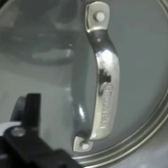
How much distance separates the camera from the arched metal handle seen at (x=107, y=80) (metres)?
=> 0.220 metres
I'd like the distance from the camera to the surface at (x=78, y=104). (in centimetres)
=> 26.4 centimetres
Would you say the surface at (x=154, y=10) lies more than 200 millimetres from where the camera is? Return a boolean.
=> true
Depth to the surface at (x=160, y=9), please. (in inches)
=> 9.4 inches
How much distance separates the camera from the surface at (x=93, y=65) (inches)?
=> 9.9 inches
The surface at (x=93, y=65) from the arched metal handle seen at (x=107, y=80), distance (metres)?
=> 0.036 metres
